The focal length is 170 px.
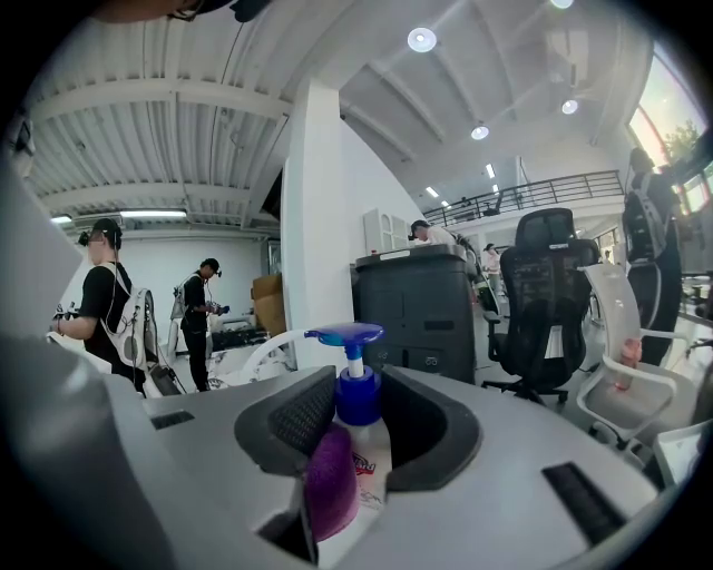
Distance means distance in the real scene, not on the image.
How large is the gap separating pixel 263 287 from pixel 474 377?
1.744 metres

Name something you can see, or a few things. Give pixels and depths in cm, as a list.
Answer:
- soap dispenser (358, 414): 9.0 cm

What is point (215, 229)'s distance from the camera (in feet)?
9.085

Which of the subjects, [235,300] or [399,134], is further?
[399,134]

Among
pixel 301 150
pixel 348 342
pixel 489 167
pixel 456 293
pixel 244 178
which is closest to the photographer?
pixel 348 342

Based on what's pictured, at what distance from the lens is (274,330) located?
1599 mm

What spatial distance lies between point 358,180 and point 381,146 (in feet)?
12.045

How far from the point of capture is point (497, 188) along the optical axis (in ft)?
12.962

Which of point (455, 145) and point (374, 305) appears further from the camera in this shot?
point (455, 145)

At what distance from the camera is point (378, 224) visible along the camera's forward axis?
205.3 cm

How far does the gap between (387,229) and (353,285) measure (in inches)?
59.03

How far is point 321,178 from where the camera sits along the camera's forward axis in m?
0.723

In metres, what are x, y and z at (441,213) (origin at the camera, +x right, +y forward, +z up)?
(2.954, 5.298, 2.445)

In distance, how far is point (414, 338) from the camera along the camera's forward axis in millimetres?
673

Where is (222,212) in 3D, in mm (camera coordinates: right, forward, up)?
(-2643, 2618, 1383)

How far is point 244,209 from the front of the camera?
2.470 meters

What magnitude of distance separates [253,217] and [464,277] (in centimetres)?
343.8

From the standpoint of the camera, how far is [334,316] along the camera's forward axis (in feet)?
2.417
